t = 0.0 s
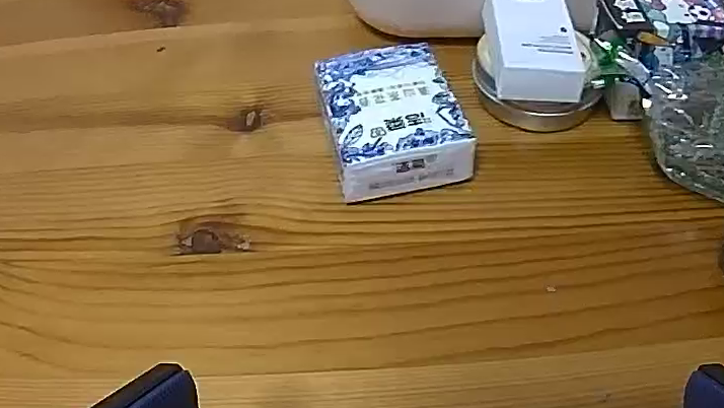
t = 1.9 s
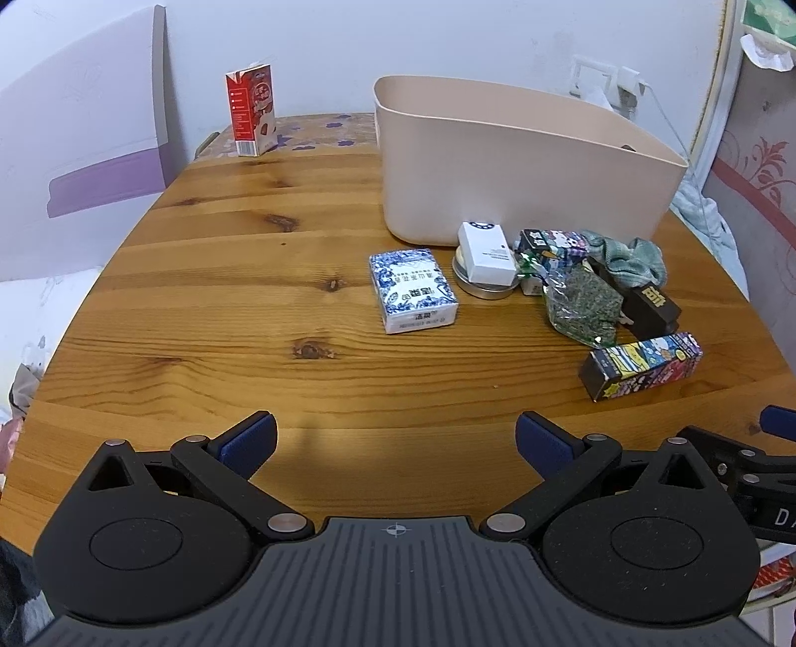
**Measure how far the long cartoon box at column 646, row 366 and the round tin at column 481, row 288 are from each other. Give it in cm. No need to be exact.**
13 centimeters

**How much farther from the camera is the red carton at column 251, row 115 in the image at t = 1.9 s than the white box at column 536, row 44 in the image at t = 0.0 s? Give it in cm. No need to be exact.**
13 centimeters

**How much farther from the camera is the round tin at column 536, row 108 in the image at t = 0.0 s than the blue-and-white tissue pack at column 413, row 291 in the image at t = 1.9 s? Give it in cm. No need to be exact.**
5 centimeters

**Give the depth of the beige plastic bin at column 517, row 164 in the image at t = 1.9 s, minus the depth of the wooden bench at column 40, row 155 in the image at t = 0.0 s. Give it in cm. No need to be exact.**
-5 centimeters

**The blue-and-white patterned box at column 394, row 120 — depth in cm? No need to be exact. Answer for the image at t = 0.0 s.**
26 centimeters

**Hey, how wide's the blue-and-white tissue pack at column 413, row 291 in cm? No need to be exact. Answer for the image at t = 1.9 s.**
5 centimeters

